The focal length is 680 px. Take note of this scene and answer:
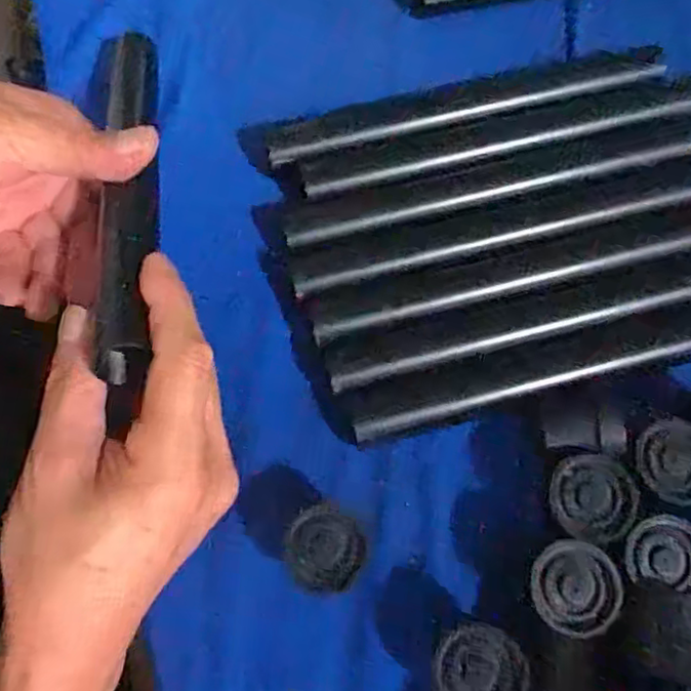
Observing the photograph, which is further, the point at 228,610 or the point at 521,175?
the point at 521,175

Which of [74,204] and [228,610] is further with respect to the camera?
[74,204]

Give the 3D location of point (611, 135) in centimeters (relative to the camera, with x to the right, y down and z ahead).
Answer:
(13.9, -11.0, 35.6)

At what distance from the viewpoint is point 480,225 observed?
340mm

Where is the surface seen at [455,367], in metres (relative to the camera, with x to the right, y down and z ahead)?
(0.051, 0.010, 0.313)

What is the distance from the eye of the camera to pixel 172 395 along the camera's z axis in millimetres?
233

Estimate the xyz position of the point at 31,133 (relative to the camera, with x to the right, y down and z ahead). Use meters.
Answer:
(-0.131, -0.088, 0.283)

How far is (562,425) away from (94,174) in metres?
0.228

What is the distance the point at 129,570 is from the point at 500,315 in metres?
0.195

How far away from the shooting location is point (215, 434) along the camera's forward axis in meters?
0.263

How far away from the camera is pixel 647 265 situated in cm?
33.1

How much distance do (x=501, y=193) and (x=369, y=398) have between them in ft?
0.420

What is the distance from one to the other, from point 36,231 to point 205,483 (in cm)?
16.7

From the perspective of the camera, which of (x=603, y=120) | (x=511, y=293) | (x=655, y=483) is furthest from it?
(x=603, y=120)

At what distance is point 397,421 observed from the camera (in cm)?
30.4

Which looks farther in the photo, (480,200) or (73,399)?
(480,200)

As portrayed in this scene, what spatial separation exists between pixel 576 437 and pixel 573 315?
6.1 centimetres

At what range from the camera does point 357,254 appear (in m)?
0.332

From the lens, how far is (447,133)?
14.03 inches

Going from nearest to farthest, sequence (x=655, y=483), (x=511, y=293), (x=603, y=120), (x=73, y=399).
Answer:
1. (x=73, y=399)
2. (x=655, y=483)
3. (x=511, y=293)
4. (x=603, y=120)

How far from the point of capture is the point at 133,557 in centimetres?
23.8

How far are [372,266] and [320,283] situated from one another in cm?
2.7

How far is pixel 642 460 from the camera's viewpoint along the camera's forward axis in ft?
0.931
